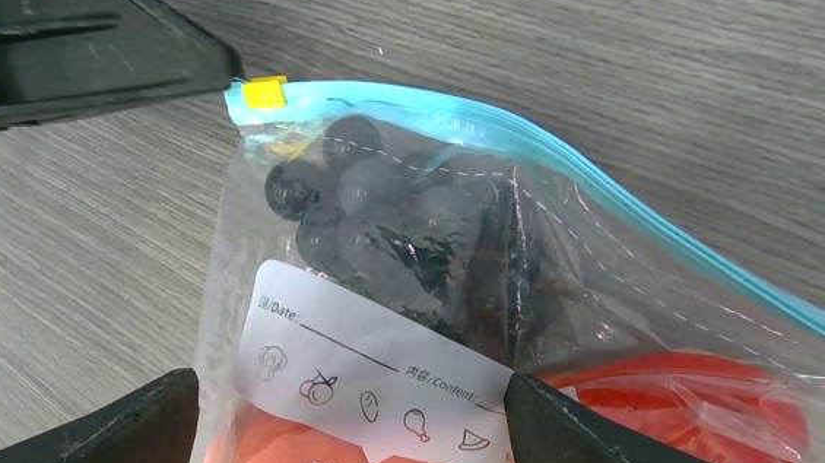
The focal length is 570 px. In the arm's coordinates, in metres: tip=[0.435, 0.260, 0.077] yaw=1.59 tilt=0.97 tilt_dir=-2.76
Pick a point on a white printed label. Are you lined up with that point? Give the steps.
White printed label: pixel (326, 361)
Where the gripper would land if lowered vertically: (349, 386)
Error right in the image ~ 0.002 m
Error up in the image ~ 0.007 m
Image right, in the arm's axes = (cos(yaw), sin(yaw)) = (cos(1.59), sin(1.59)) = (-0.019, 1.000)
Image up, in the arm's axes = (-sin(yaw), cos(yaw)) = (-1.000, -0.019)
Move = error right * image right + error up * image up = 0.002 * (-0.019, 1.000) + 0.007 * (-1.000, -0.019) = (-0.007, 0.002) m
Goal = tip + move = (0.435, 0.260) + (-0.007, 0.002) = (0.428, 0.262) m
Length of the move = sqrt((-0.007)**2 + 0.002**2) = 0.007 m
Lined up (within 0.02 m)? 0.007 < 0.02, so yes
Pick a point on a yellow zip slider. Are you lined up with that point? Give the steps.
Yellow zip slider: pixel (265, 91)
Where the gripper would land if lowered vertically: (349, 386)
Error right in the image ~ -0.040 m
Error up in the image ~ 0.091 m
Image right, in the arm's axes = (cos(yaw), sin(yaw)) = (cos(1.59), sin(1.59)) = (-0.019, 1.000)
Image up, in the arm's axes = (-sin(yaw), cos(yaw)) = (-1.000, -0.019)
Move = error right * image right + error up * image up = -0.040 * (-0.019, 1.000) + 0.091 * (-1.000, -0.019) = (-0.090, -0.042) m
Goal = tip + move = (0.435, 0.260) + (-0.090, -0.042) = (0.345, 0.218) m
Length of the move = sqrt((-0.090)**2 + (-0.042)**2) = 0.099 m
Lined up (within 0.02 m)? 0.099 >= 0.02, so no
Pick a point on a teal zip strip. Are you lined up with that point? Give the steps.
Teal zip strip: pixel (463, 121)
Where the gripper would land if lowered vertically: (349, 386)
Error right in the image ~ 0.024 m
Error up in the image ~ 0.073 m
Image right, in the arm's axes = (cos(yaw), sin(yaw)) = (cos(1.59), sin(1.59)) = (-0.019, 1.000)
Image up, in the arm's axes = (-sin(yaw), cos(yaw)) = (-1.000, -0.019)
Move = error right * image right + error up * image up = 0.024 * (-0.019, 1.000) + 0.073 * (-1.000, -0.019) = (-0.073, 0.023) m
Goal = tip + move = (0.435, 0.260) + (-0.073, 0.023) = (0.362, 0.283) m
Length of the move = sqrt((-0.073)**2 + 0.023**2) = 0.077 m
Lined up (within 0.02 m)? 0.077 >= 0.02, so no
